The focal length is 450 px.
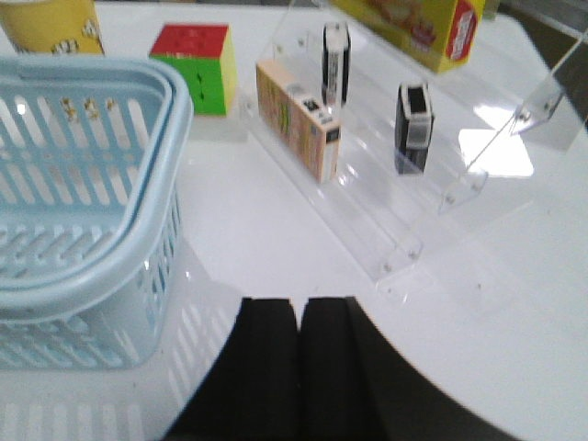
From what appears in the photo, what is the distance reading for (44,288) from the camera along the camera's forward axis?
223 mm

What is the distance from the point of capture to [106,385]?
1.239 ft

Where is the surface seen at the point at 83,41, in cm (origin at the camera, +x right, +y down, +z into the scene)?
(-23.8, -19.2, 52.3)

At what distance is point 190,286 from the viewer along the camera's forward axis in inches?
17.38

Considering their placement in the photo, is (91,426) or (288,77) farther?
(288,77)

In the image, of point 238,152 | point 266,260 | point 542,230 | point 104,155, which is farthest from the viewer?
point 238,152

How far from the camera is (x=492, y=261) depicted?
1.528 ft

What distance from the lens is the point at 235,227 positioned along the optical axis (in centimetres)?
49.0

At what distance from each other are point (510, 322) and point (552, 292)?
60mm

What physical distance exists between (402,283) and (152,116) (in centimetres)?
28.1

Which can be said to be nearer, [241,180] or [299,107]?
[299,107]

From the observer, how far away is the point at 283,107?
0.527 metres

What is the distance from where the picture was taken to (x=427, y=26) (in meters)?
0.413

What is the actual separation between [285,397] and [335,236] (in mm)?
408

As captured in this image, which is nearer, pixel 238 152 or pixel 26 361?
pixel 26 361

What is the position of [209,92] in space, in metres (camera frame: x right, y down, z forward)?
(-0.106, -0.152, 0.586)

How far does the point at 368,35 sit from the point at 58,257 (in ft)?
1.299

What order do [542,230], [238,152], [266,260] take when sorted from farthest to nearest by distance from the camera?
[238,152], [542,230], [266,260]

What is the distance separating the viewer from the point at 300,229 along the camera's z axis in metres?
0.489

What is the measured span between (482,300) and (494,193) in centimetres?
15.2

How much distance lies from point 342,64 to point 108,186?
0.269 metres

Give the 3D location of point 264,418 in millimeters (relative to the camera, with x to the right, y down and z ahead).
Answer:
(-4, 33, 72)

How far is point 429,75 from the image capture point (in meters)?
0.438
